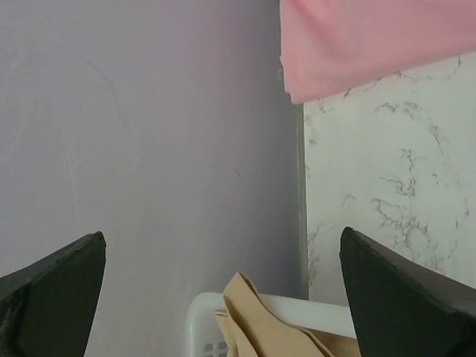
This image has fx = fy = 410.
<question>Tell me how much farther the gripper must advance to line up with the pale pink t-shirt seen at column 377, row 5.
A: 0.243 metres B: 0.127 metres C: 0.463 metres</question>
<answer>A</answer>
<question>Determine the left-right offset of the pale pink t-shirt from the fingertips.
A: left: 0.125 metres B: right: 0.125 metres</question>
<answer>B</answer>
